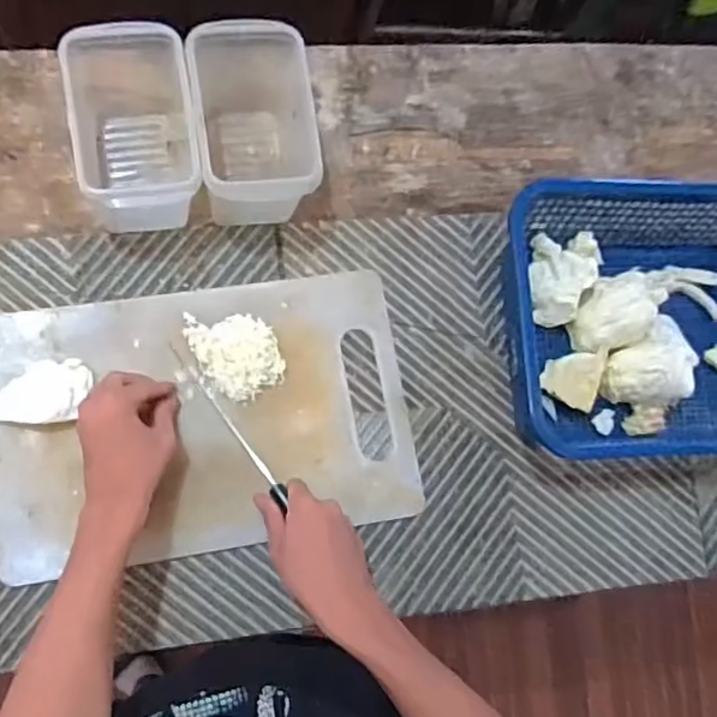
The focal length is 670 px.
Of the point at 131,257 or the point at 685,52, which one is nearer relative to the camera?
the point at 131,257

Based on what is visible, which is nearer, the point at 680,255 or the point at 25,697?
the point at 25,697

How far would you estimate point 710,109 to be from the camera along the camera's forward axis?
88.6 cm

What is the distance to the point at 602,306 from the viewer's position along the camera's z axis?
708 mm

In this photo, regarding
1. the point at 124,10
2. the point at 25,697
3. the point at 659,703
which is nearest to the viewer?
the point at 25,697

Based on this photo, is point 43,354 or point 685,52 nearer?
point 43,354

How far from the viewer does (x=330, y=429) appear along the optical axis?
64.7 centimetres

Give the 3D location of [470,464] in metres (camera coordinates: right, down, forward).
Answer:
(0.107, 0.110, 0.674)

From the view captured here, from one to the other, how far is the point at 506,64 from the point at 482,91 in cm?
5.1

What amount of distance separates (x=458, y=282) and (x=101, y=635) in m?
0.487

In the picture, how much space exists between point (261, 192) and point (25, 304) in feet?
0.791

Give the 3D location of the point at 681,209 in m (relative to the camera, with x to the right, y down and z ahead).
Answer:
(0.312, -0.136, 0.750)

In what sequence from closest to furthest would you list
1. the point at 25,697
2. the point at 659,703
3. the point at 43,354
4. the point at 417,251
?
the point at 25,697, the point at 43,354, the point at 417,251, the point at 659,703

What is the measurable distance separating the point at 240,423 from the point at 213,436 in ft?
0.095

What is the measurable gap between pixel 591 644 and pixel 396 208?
142.0cm

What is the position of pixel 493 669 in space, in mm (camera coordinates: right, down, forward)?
(301, 706, 1458)

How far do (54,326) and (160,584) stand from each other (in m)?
0.259

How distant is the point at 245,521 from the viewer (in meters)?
0.601

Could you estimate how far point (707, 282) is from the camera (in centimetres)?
76.3

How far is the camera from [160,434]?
0.556 metres

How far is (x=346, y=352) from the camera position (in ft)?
2.208

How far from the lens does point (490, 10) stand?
4.634 feet

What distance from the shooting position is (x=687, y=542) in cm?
71.1
